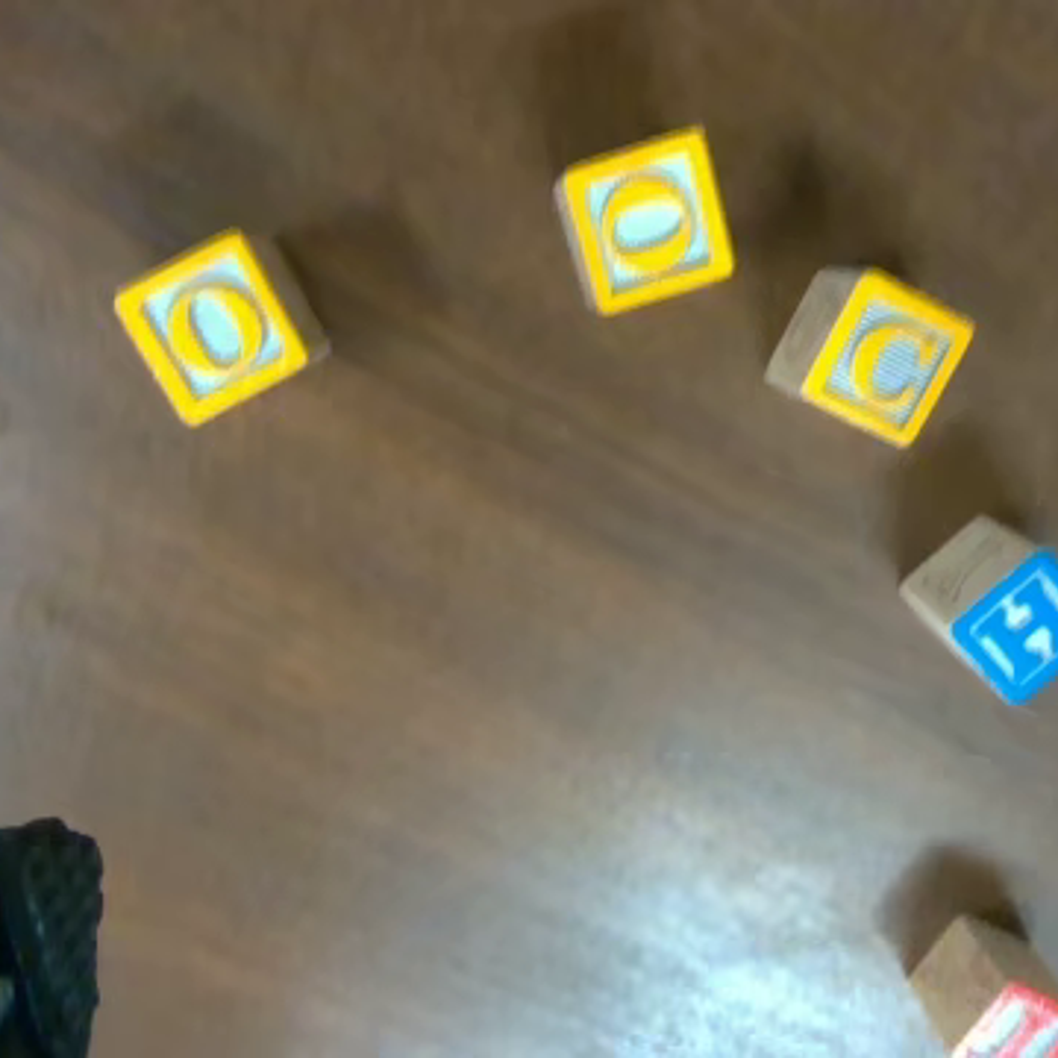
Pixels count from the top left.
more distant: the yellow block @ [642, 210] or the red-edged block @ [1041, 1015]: the red-edged block
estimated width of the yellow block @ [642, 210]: 3.3 cm
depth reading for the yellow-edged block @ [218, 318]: 19.8 cm
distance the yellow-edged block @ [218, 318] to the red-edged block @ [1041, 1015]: 28.2 cm
